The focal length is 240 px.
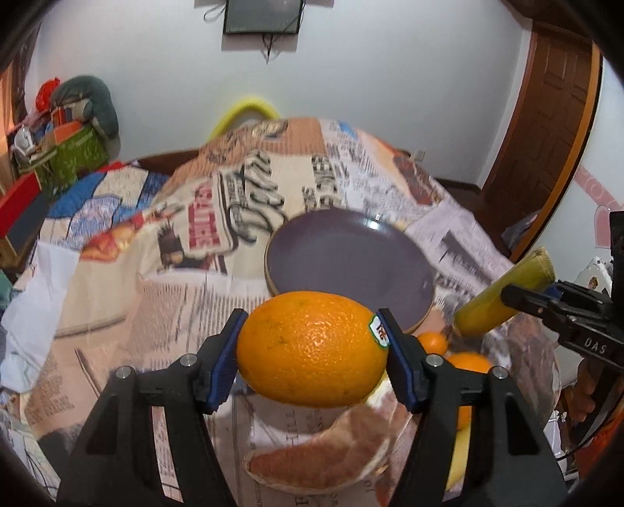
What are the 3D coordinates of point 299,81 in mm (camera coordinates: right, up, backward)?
(-81, 978, -1133)

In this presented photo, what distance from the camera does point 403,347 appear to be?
3.20 inches

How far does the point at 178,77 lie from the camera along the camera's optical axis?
919 mm

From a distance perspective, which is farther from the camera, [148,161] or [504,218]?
[504,218]

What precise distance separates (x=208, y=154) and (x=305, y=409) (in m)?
0.59

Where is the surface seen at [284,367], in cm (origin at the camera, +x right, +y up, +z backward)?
(-0.9, -3.7, -7.0)

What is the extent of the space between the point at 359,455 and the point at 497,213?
2.39 meters

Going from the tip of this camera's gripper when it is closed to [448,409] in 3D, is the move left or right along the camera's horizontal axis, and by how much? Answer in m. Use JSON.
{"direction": "right", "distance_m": 0.038}

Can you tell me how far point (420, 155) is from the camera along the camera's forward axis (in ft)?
5.43

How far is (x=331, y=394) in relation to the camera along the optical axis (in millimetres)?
71

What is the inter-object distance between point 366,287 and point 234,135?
57.3 centimetres

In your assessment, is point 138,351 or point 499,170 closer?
point 138,351

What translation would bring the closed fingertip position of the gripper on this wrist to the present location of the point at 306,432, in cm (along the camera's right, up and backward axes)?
(-0.5, -9.8, -0.9)

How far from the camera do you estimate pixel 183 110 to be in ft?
3.54

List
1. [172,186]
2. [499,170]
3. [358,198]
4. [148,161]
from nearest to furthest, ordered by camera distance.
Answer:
1. [358,198]
2. [172,186]
3. [148,161]
4. [499,170]

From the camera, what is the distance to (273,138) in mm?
509

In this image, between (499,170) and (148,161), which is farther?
(499,170)

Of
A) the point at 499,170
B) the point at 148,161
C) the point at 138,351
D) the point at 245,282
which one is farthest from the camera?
the point at 499,170

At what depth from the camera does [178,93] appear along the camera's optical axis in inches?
39.09

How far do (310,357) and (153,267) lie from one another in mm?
240

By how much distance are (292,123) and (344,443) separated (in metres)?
0.64

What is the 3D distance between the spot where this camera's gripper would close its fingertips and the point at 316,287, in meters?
0.12

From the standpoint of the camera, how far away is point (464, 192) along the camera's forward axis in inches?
75.75

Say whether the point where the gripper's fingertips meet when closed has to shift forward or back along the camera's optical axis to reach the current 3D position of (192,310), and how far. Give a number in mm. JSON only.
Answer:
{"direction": "forward", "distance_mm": 64}

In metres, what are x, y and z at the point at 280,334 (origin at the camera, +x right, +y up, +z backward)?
(-0.010, -0.027, -0.074)

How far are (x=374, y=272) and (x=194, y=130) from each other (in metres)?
1.42

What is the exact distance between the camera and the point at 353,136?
23.83 inches
